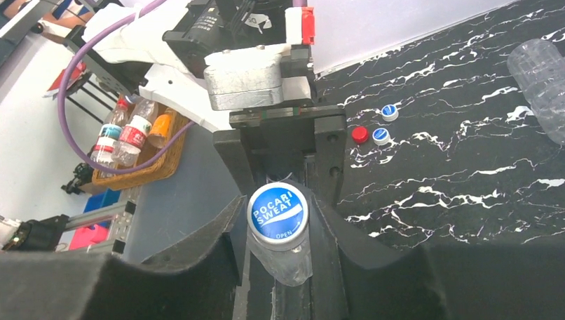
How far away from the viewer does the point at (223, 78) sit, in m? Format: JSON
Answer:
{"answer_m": 0.16}
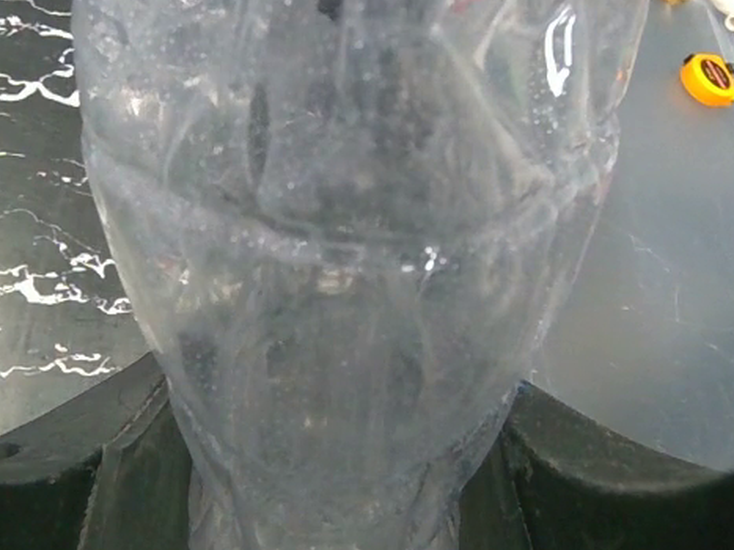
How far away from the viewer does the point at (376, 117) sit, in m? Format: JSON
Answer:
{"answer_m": 0.07}
